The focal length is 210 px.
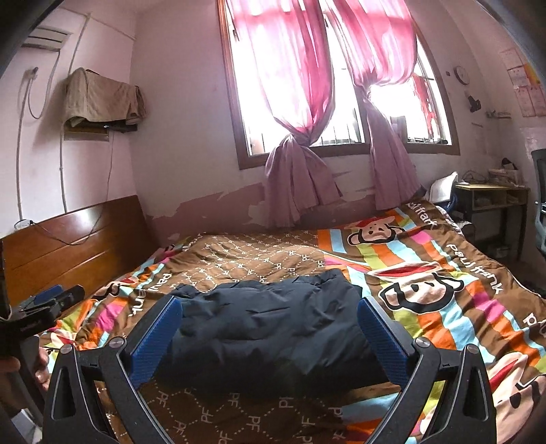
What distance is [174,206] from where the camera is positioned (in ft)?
4.832

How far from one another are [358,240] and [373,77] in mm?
1112

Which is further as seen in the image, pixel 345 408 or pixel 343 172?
pixel 343 172

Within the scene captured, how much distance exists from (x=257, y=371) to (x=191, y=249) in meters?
0.940

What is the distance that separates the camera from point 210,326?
37.4 centimetres

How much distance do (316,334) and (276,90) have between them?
133.5 centimetres

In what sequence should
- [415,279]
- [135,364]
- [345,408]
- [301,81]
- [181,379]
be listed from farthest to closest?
[301,81] > [415,279] > [181,379] > [345,408] > [135,364]

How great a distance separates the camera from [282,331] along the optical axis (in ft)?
1.109

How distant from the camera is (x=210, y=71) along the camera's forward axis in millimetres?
1134

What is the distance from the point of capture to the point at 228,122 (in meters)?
1.255

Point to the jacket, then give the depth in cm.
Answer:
(273, 324), 35.4 cm

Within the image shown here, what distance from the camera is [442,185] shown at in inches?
40.98

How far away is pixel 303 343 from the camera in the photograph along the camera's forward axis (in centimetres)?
31.9

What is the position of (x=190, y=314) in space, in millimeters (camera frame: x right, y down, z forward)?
(-178, 173, 429)

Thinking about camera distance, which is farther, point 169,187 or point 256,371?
point 169,187

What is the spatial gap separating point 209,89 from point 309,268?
1.380 metres

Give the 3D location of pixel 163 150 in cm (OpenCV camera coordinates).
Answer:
(-80.3, -66.6, 134.9)

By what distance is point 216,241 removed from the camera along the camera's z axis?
1160 millimetres
